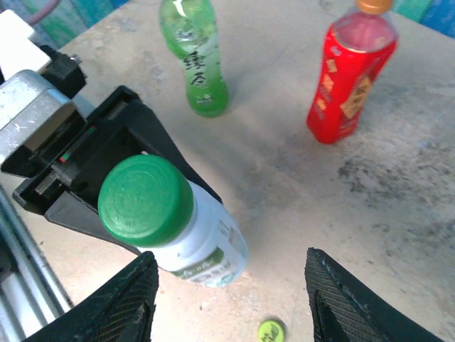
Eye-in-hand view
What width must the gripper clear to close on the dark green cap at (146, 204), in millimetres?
41
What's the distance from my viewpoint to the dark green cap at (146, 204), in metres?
0.117
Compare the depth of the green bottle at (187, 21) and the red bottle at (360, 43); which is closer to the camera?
red bottle
